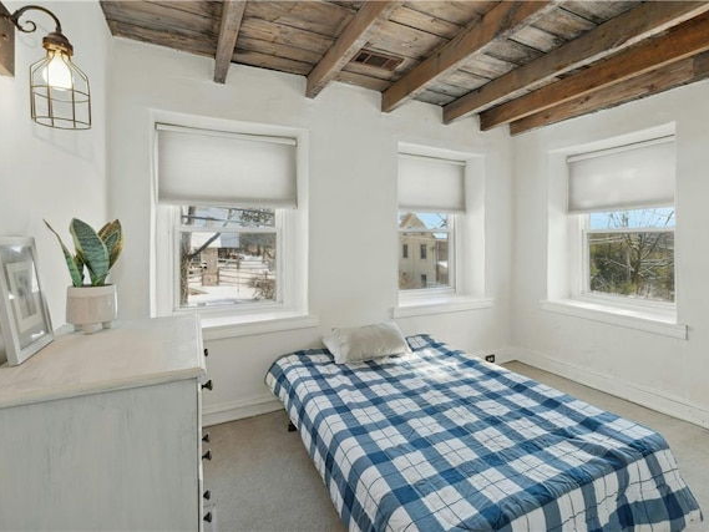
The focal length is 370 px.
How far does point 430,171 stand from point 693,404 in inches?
105

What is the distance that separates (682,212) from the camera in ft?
8.05

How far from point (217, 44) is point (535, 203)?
9.58 ft

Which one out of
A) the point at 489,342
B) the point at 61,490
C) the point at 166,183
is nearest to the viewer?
the point at 61,490

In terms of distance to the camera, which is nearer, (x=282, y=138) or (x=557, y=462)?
(x=557, y=462)

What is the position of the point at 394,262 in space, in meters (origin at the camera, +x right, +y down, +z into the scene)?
(0.34, -0.03, 3.14)

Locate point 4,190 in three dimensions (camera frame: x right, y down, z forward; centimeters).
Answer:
(-96, -21, 107)

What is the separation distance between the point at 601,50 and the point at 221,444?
321 cm

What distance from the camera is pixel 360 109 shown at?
2.98 metres

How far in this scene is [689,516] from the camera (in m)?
1.40

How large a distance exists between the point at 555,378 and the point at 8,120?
3.78 m

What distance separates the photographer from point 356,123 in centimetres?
296

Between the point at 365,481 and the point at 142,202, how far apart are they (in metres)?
2.06

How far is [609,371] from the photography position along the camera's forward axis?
2915mm

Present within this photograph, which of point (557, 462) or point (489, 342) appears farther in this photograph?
point (489, 342)

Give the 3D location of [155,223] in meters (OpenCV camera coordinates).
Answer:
(-1.34, -0.29, 2.56)

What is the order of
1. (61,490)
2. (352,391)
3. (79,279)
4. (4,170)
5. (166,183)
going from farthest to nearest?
(166,183) > (352,391) > (79,279) > (4,170) > (61,490)

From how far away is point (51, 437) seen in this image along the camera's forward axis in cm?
82

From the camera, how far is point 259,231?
290 cm

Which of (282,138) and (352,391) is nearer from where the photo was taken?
(352,391)

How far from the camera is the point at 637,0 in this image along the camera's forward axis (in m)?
1.80

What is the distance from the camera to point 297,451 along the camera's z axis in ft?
7.29

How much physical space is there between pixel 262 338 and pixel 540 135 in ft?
10.0
